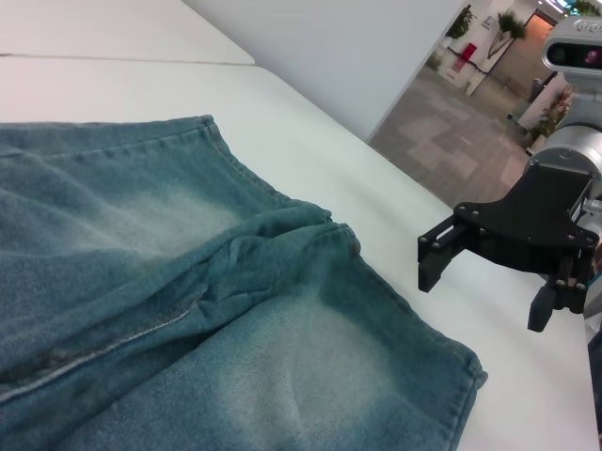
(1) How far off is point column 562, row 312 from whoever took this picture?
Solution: 71.1 centimetres
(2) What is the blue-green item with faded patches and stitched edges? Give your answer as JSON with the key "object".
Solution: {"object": "denim garment"}
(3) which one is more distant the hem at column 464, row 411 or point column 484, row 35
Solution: Point column 484, row 35
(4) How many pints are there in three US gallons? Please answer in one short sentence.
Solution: There are 24 US pints in three US gallons.
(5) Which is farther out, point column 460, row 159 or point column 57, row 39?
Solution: Point column 460, row 159
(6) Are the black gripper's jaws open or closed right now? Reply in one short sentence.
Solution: The black gripper's jaws are open.
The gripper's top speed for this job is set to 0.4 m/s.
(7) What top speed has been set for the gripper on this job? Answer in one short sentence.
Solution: The gripper's top speed is set to 0.4 m/s.
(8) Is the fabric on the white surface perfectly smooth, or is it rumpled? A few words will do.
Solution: Rumpled, with folds
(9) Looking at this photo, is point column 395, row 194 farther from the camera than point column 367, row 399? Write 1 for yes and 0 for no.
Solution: 1
